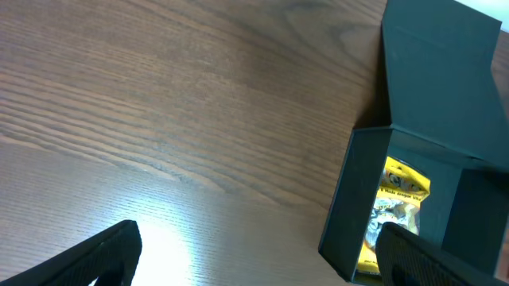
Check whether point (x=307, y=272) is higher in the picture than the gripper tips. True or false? false
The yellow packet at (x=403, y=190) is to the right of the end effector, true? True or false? true
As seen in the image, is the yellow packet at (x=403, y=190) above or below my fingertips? above
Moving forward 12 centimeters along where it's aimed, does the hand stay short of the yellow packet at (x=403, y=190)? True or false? true
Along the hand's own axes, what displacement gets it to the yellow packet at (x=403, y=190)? 20.3 centimeters to the right, 14.1 centimeters down, 21.8 centimeters forward
